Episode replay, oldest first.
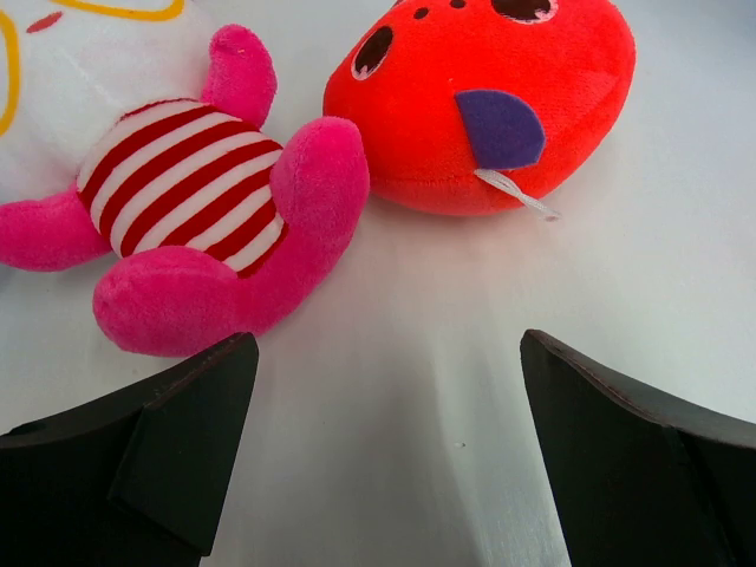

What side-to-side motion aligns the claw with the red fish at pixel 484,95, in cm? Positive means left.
-3.3
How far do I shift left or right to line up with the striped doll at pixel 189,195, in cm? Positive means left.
7.1
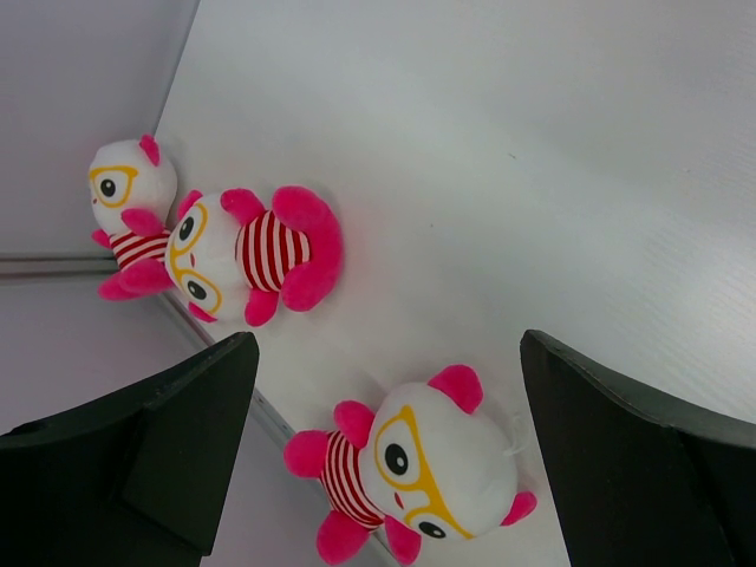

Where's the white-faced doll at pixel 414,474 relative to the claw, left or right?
right
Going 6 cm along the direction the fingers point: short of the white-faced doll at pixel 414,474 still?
no
